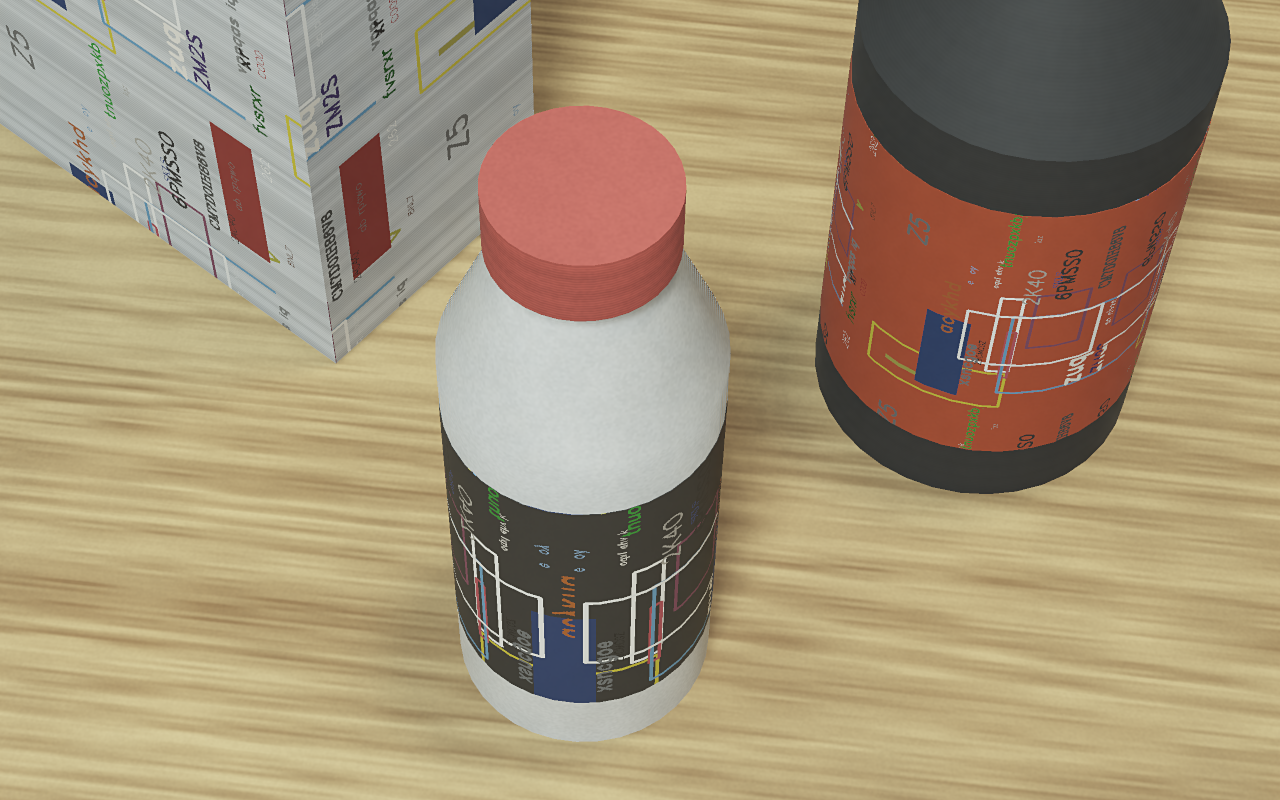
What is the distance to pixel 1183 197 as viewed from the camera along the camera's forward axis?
427mm

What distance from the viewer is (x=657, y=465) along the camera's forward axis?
377mm

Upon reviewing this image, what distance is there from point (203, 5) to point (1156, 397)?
202mm

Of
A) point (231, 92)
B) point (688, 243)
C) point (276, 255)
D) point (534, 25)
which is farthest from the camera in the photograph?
point (534, 25)

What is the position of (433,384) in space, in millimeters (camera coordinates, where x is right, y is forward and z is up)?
(-41, 490, 3)

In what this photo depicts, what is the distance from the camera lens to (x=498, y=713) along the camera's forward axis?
1.470ft

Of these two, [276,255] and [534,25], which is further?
[534,25]

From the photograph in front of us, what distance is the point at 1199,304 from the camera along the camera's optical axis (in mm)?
505

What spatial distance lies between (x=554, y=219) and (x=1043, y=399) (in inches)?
5.40

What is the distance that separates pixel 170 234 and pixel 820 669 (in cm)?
16.3

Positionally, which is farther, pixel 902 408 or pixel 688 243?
pixel 688 243

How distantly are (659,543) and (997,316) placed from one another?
7.9 centimetres

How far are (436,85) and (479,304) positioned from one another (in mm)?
107

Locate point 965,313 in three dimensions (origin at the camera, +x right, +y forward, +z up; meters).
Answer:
(0.057, 0.432, 0.015)

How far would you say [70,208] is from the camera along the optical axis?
20.26 inches

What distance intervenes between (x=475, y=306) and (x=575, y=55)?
0.184 metres

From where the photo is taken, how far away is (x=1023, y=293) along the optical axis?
0.425 m

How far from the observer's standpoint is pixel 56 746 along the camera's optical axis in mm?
443

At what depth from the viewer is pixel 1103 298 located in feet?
1.415

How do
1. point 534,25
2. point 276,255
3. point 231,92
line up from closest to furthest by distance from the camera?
point 231,92 < point 276,255 < point 534,25

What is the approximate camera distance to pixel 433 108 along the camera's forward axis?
1.533 feet

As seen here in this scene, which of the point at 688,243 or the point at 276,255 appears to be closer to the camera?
the point at 276,255

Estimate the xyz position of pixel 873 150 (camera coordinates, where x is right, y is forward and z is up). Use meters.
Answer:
(0.040, 0.420, 0.043)
